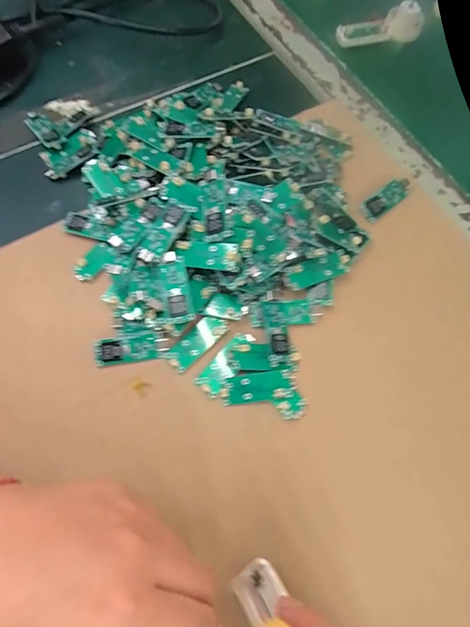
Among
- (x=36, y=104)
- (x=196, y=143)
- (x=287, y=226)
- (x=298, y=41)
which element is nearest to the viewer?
(x=287, y=226)

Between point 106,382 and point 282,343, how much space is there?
12.8 centimetres

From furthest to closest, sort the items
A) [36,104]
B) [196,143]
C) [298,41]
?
[298,41] > [36,104] > [196,143]

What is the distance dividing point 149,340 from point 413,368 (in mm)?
204

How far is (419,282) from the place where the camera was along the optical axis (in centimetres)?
30.9

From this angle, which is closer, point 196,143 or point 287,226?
point 287,226

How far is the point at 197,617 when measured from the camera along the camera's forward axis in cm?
16.3

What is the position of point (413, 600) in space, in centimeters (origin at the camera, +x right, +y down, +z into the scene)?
(10.9, 17.4, 24.3)

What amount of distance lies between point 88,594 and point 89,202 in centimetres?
26.7

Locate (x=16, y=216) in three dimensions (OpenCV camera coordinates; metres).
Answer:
(-0.186, -0.083, 0.317)

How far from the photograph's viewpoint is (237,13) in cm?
41.5

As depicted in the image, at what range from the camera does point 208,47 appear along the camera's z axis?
393 mm

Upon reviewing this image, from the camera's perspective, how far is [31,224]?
1.031ft

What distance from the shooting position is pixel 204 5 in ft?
1.35

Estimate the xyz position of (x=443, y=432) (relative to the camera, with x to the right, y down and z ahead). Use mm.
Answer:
(152, 86, 287)

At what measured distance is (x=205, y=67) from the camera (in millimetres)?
384

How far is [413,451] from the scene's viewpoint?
0.944 ft

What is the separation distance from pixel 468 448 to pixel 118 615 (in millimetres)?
248

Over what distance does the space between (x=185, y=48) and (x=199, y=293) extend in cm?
28.5

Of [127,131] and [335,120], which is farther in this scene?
[335,120]

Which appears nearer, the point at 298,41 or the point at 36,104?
the point at 36,104

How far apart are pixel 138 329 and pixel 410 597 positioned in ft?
0.80

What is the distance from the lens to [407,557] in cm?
25.7
